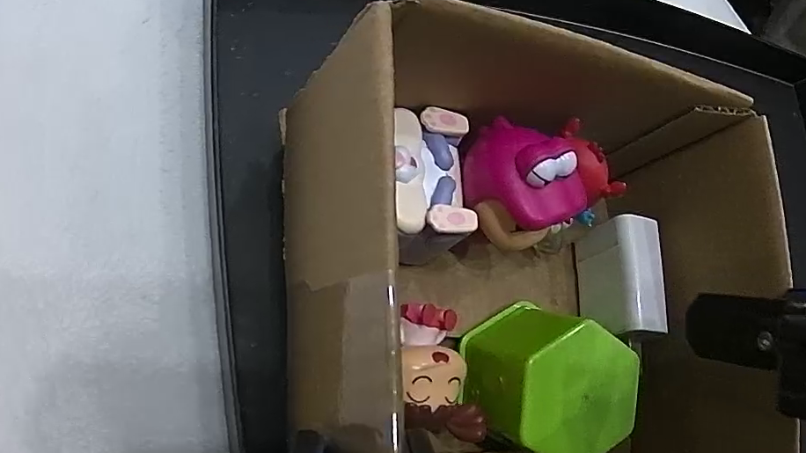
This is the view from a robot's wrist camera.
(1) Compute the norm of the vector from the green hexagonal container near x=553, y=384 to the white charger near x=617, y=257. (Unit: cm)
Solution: 7.1 cm.
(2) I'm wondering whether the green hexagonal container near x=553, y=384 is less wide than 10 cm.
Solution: Yep.
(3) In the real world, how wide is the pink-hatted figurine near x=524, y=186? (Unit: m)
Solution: 0.039 m.
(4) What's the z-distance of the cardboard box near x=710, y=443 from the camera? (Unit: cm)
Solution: 21.4 cm.
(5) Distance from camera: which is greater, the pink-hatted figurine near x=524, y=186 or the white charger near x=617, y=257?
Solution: The white charger.
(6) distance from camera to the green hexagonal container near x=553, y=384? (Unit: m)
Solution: 0.199 m.
